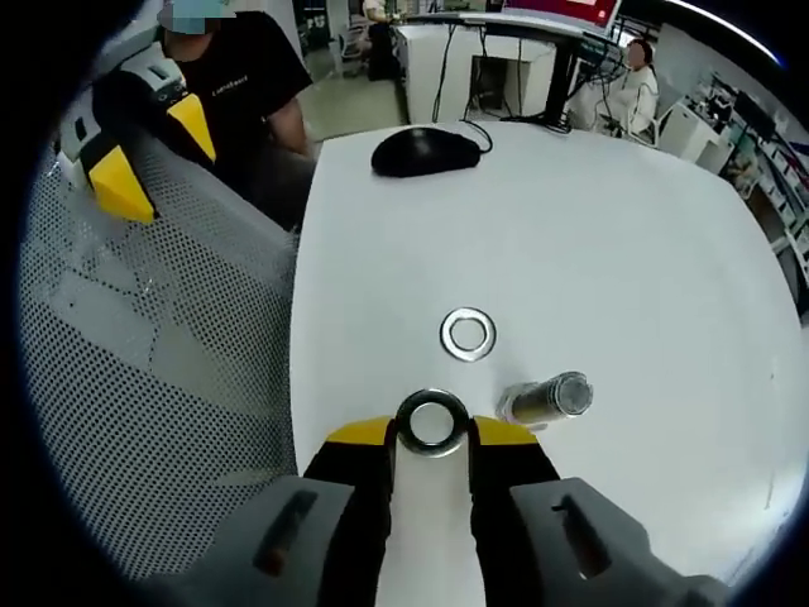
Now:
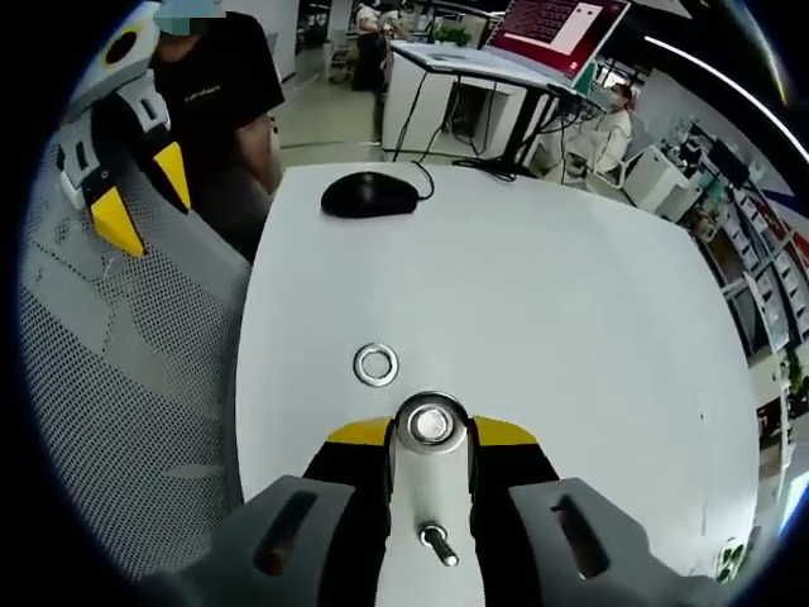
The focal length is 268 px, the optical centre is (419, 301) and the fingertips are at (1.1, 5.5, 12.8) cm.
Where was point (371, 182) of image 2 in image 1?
[424, 137]
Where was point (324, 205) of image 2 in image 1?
[375, 166]
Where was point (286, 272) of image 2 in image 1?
[341, 239]
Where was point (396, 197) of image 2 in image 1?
[455, 150]
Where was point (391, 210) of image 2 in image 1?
[451, 165]
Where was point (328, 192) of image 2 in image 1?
[377, 152]
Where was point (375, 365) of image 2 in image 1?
[466, 335]
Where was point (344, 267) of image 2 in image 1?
[410, 226]
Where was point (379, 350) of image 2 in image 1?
[470, 317]
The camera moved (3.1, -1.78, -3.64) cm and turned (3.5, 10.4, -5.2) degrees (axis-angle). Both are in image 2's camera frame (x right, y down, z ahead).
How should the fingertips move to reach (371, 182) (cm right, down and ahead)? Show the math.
Same point in image 1: (424, 137)
Lens distortion: too large to triangulate
Depth ~ 27.9 cm
Right of the camera ~ -5.5 cm
Down from the camera ~ -13.5 cm
Offset = (right, down, depth) - fingertips = (-5.5, -13.5, 27.9) - (1.1, 5.5, 12.8) = (-6.6, -19.0, 15.1) cm
Is that point where the fingertips would close? no
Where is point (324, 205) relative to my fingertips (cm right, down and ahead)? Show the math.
Same point in image 1: (375, 166)
Lens distortion: too large to triangulate
Depth ~ 27.6 cm
Right of the camera ~ -10.8 cm
Down from the camera ~ -10.9 cm
Offset = (right, down, depth) - fingertips = (-10.8, -10.9, 27.6) - (1.1, 5.5, 12.8) = (-11.9, -16.4, 14.8) cm
Is that point where the fingertips would close? no
